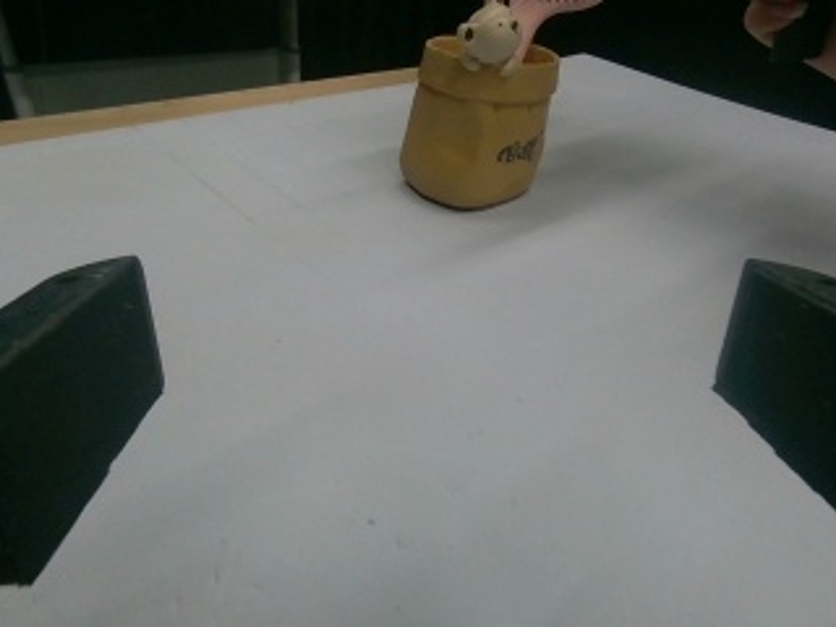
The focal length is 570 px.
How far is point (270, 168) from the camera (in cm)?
34.0
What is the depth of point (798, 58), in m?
0.308
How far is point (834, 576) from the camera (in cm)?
16.0
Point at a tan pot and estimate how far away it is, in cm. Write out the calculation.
Position in the image: (474, 142)
Opposite edges: (460, 206), (489, 68)
Span in pixels = √((489 − 460)² + (206 − 68)²) = 141 px
True span ≈ 7.1 cm
Distance = focal length × true span / span in pixels = 570 × 7.1 / 141 = 28.7 cm
